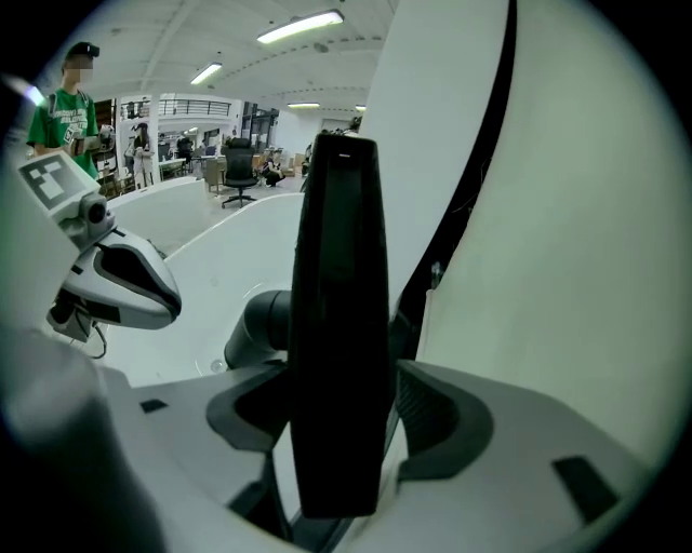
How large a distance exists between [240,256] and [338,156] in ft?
3.11

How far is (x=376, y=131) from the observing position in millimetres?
241

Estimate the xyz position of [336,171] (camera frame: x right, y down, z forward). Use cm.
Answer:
(-0.7, -7.6, 10.4)

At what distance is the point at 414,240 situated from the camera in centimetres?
31.0

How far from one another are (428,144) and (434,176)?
0.06 meters

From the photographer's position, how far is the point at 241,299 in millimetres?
882

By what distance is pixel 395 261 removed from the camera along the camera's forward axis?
34.9 cm

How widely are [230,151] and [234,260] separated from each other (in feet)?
9.48

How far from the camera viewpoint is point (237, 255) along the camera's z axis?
0.82m

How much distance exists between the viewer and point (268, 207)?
93.1 cm

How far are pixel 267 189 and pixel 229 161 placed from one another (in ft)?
4.96

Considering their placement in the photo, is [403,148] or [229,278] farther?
[229,278]

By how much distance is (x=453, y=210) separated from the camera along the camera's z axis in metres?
0.26

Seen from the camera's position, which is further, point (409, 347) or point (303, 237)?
point (409, 347)

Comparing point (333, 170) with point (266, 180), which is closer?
point (333, 170)

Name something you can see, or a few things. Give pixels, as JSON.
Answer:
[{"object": "flat black nozzle", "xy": [336, 324]}]

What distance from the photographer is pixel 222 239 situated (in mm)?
712

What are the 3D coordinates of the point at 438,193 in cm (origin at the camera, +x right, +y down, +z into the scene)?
(16.5, -15.0, 25.1)
